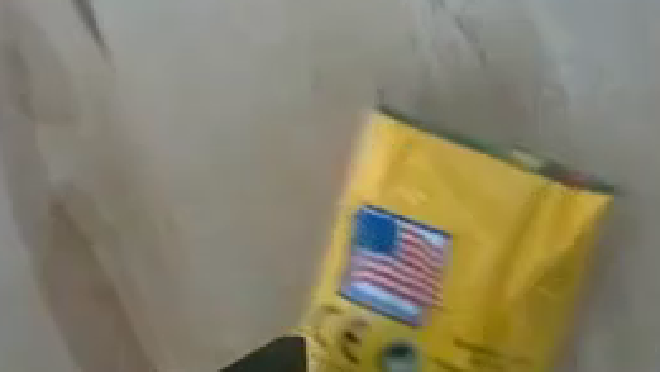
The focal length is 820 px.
what is distance of point 562,150 to the camera
A: 12 centimetres
B: 8 centimetres
A
If I drew a straight line from point 415,325 to point 575,67, how long would it be?
A: 3 centimetres
B: 2 centimetres
C: 4 centimetres
C
Distance of point 132,335 from the lens?
A: 22 centimetres
B: 38 centimetres
C: 66 centimetres
D: 13 centimetres
D
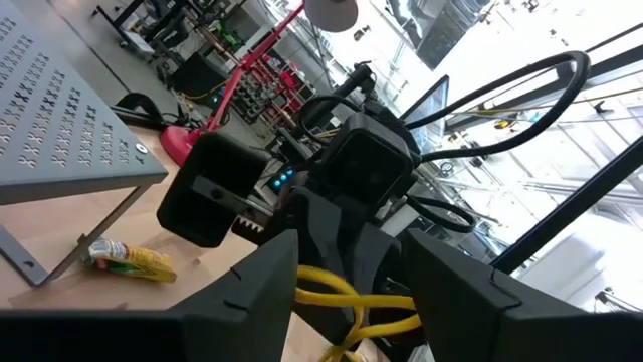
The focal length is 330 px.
what is distance of point 562,264 to the camera
A: 356 centimetres
B: 200 centimetres
C: 633 centimetres
D: 1125 centimetres
A
If I drew a straight line from point 415,243 to point 540,21, how long would it be?
A: 1014 centimetres
B: 642 centimetres
C: 407 centimetres
D: 258 centimetres
C
Distance of point 540,21 from the lens?
A: 318 centimetres
B: 859 centimetres
C: 523 centimetres
D: 193 centimetres
A
